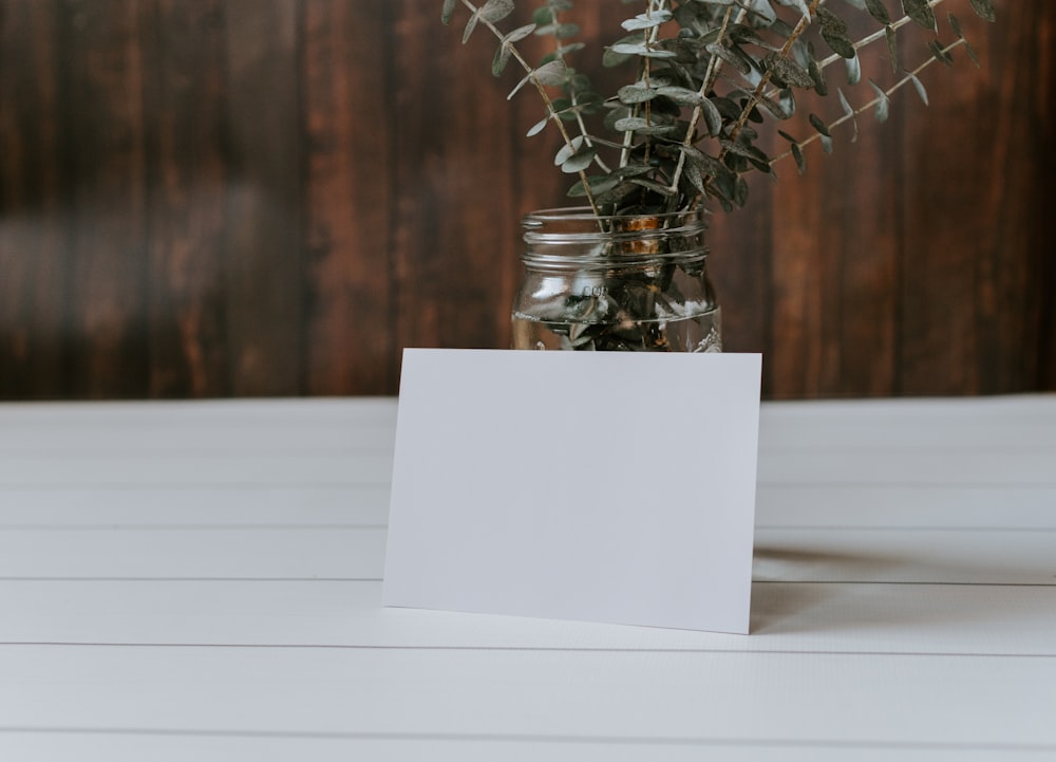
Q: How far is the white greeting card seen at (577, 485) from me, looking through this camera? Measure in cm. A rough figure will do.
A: 62 cm from the camera.
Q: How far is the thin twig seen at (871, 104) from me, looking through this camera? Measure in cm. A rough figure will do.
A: 63 cm from the camera.
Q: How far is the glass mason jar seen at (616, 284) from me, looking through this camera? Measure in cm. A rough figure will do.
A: 63 cm from the camera.
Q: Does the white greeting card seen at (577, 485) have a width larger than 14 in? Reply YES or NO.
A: NO
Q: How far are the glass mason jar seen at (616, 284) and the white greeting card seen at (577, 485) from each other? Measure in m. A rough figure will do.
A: Estimated: 0.08 m.
